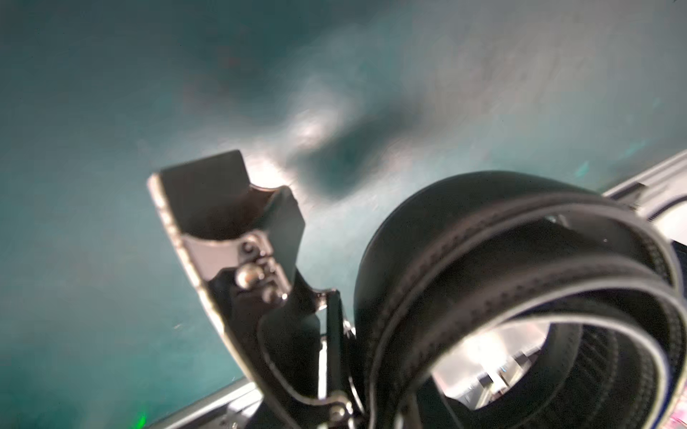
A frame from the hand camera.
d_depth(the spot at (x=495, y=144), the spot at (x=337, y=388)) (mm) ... 136
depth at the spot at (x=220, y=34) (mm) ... 107
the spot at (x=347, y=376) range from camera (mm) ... 75
